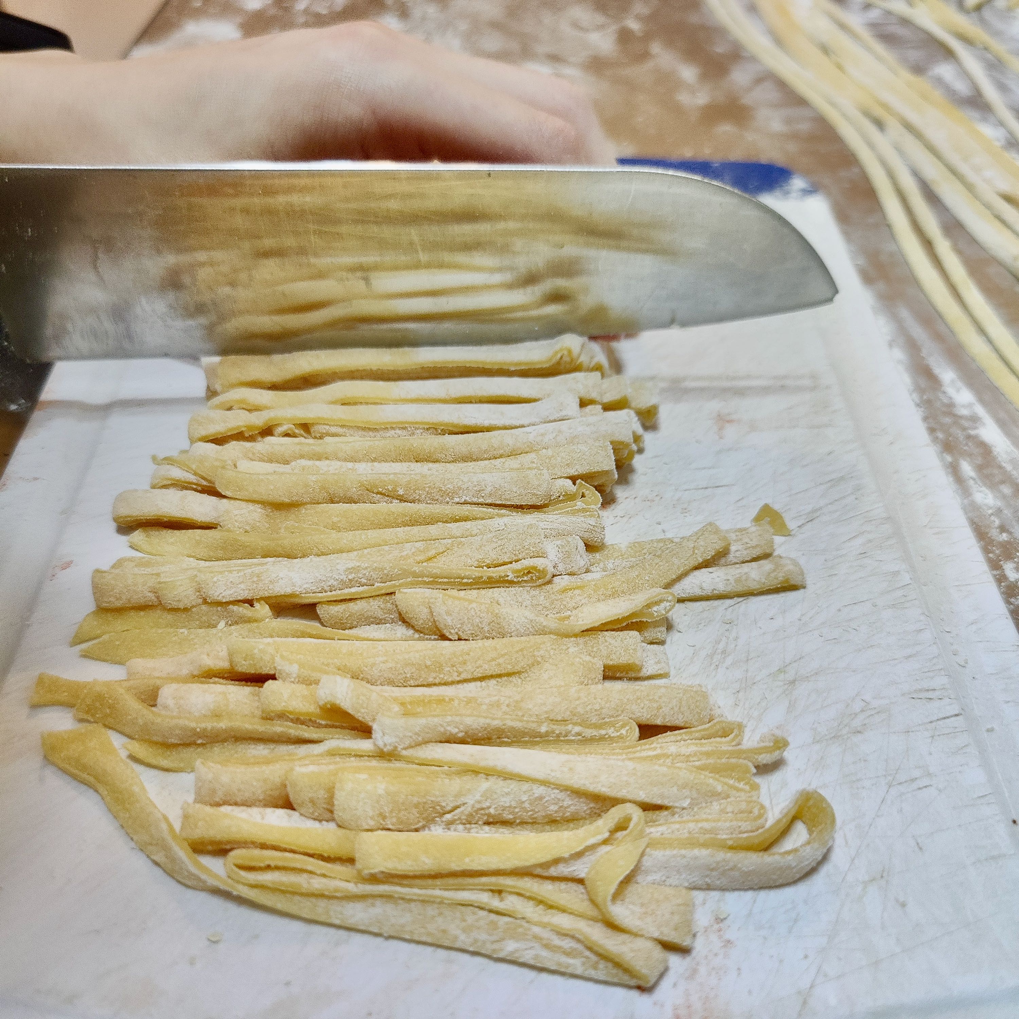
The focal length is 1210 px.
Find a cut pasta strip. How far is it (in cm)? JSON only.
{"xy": [359, 904], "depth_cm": 22.3}
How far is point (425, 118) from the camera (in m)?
0.304
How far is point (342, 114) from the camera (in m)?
0.302
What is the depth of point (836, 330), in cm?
32.6
